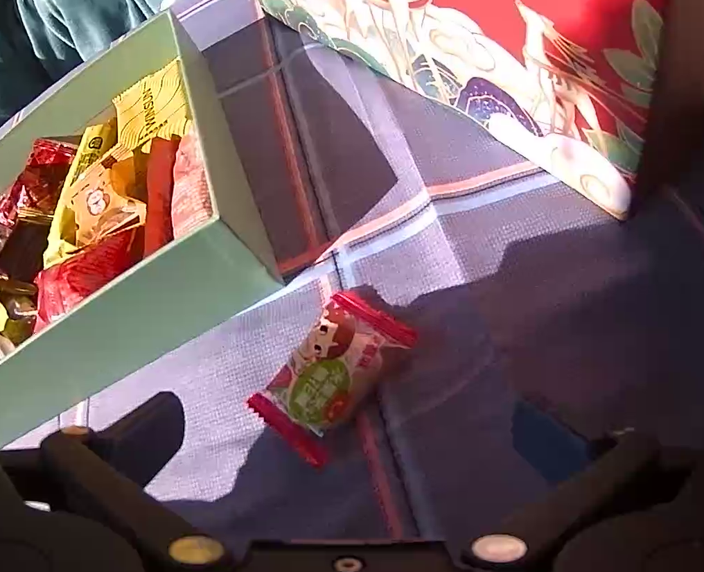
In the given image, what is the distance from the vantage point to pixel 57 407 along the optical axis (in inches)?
9.61

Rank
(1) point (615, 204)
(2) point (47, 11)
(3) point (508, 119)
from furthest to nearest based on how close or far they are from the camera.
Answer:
(2) point (47, 11)
(3) point (508, 119)
(1) point (615, 204)

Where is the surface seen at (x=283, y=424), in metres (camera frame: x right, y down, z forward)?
(-0.027, 0.054, 0.195)

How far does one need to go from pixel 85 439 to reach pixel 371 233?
0.168 metres

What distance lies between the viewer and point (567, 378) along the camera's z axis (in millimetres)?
176

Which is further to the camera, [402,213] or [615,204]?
[402,213]

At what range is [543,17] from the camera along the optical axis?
15.5 cm

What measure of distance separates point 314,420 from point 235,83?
25.5 centimetres

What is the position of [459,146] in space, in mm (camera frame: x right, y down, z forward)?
(53, -68, 243)

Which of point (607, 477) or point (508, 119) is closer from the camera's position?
point (607, 477)

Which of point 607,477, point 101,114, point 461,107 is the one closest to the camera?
point 607,477

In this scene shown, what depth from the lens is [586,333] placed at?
0.595ft

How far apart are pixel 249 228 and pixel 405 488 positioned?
5.14 inches

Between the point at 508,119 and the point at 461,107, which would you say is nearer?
the point at 508,119

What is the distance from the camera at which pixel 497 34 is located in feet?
0.598

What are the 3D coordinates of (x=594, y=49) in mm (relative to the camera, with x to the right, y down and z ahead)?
(82, -79, 147)

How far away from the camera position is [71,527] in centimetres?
5.5

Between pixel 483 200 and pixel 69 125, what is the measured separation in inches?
13.00

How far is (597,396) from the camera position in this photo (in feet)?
0.554

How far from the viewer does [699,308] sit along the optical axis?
0.557 feet

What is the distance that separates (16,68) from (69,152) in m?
0.346

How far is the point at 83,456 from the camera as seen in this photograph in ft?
0.253

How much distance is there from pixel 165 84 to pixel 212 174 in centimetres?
16.3
